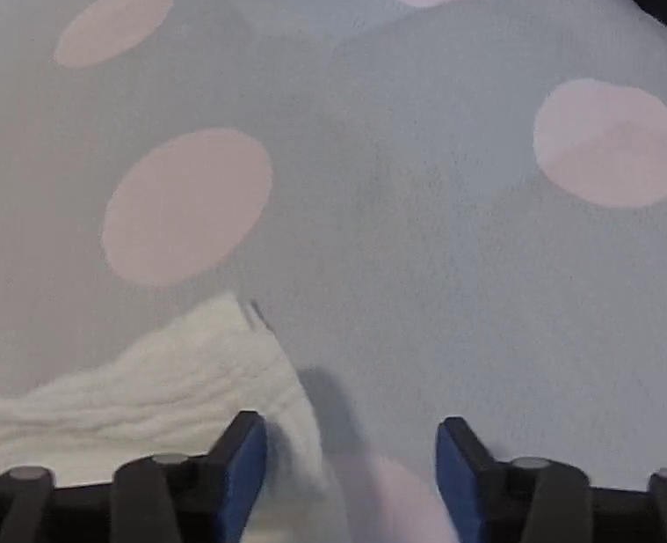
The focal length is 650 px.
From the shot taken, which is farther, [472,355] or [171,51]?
[171,51]

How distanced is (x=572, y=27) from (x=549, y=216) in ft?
0.406

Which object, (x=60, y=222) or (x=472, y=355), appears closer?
(x=472, y=355)

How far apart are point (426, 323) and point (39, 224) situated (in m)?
0.165

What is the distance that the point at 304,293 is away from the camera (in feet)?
0.743

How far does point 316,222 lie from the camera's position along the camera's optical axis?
24.3 centimetres

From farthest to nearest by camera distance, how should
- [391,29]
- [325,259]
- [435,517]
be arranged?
[391,29] > [325,259] > [435,517]

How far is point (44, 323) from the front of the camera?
231 mm

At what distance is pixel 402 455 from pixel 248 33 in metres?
0.225

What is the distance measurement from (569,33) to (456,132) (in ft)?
0.308

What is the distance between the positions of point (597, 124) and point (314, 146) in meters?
0.119

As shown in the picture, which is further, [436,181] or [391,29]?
[391,29]

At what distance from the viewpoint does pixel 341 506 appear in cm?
18.4

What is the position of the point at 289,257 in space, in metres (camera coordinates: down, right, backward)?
(-0.005, -0.016, -0.236)

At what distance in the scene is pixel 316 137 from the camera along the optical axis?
0.269 metres

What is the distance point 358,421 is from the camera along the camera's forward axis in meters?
0.198

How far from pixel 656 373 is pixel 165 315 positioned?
0.550 feet

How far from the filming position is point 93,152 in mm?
281

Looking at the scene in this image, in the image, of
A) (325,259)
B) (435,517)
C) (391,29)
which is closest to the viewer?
(435,517)

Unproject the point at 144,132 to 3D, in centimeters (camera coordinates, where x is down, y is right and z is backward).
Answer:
(-6.2, -8.5, -28.4)

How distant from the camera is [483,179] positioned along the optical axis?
0.247 meters

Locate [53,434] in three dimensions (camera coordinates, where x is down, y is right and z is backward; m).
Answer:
(0.047, -0.082, -0.177)

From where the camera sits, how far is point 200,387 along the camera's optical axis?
7.15 inches
